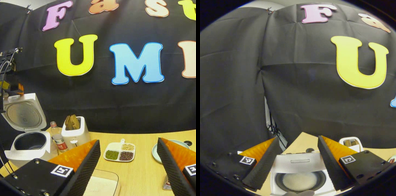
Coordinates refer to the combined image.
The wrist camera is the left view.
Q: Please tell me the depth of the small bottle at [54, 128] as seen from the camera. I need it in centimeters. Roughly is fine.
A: 56 centimeters
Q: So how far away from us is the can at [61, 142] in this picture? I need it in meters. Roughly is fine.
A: 0.56 meters
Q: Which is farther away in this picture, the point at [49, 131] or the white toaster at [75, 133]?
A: The point at [49, 131]
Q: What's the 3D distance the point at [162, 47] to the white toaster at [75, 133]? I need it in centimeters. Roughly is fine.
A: 77 centimeters
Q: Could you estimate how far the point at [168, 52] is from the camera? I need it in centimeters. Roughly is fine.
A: 61 centimeters
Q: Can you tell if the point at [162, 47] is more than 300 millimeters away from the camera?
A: Yes
